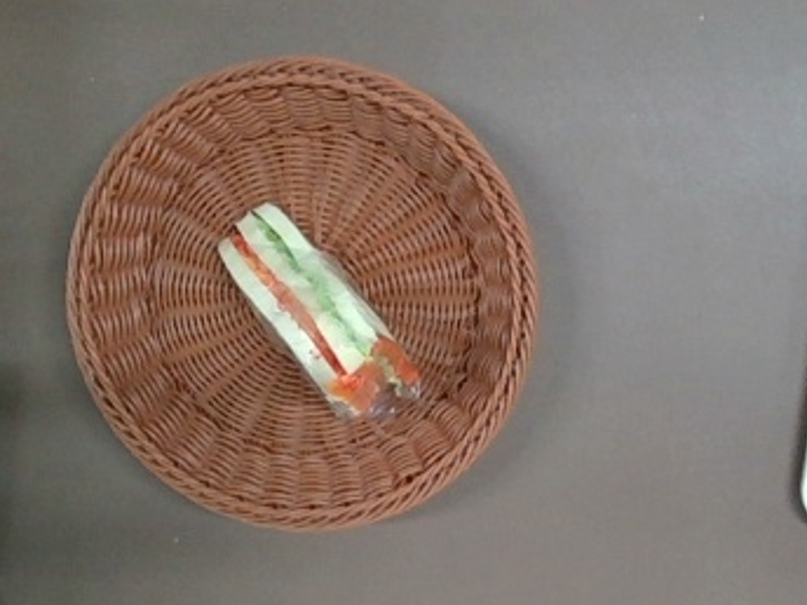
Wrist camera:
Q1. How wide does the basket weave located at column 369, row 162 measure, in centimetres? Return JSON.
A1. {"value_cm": 29.1}

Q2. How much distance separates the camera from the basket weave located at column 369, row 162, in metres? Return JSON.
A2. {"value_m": 0.593}

